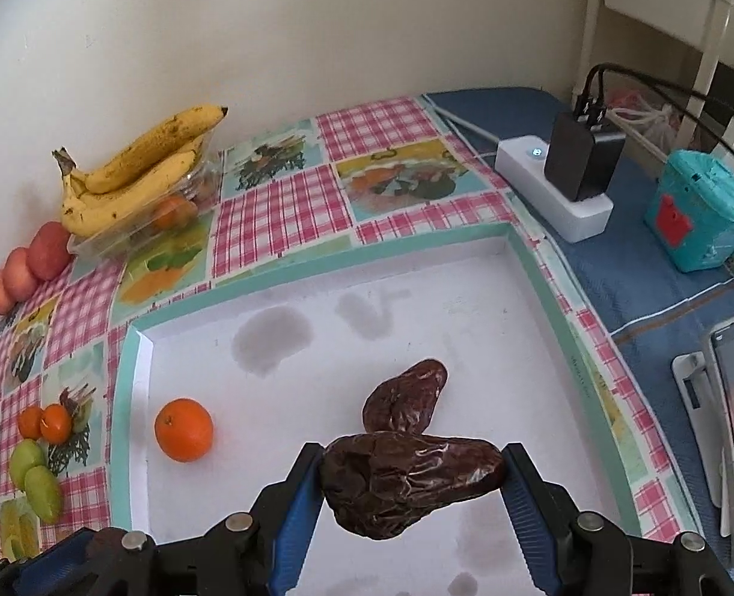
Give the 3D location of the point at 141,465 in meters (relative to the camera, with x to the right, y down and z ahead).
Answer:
(-0.164, 0.109, 0.205)

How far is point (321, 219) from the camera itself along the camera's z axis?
30.2cm

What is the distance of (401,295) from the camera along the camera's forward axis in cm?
24.8

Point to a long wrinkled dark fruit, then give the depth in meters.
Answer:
(409, 482), 0.092 meters

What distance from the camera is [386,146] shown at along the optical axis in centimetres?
37.4

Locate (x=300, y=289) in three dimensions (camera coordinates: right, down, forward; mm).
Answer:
(-47, -6, 256)

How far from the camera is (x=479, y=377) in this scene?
0.21 metres

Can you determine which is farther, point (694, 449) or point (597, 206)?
point (597, 206)

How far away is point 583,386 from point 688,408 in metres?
0.10

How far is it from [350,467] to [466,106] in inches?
17.73

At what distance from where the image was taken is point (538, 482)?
81 mm

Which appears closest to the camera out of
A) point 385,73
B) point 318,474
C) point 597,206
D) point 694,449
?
point 318,474

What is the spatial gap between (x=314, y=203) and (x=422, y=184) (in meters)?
0.10

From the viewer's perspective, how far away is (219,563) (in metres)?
0.06

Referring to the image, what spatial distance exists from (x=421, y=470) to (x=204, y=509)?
16.9 centimetres

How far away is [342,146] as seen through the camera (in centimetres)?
38.6

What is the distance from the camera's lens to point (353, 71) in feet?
1.35

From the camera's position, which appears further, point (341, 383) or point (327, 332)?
point (327, 332)
